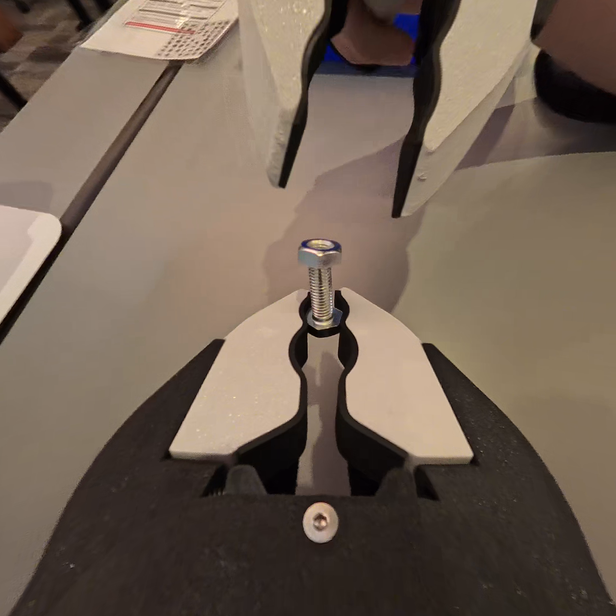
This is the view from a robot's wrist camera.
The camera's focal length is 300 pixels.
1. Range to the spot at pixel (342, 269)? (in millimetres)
231 millimetres
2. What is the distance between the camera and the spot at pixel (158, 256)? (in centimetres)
26.4 centimetres
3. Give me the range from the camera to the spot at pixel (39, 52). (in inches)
79.9 inches
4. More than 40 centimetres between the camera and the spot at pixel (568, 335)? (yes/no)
no
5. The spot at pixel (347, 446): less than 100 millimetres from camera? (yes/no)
yes
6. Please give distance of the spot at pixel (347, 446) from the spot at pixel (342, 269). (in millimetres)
172 millimetres
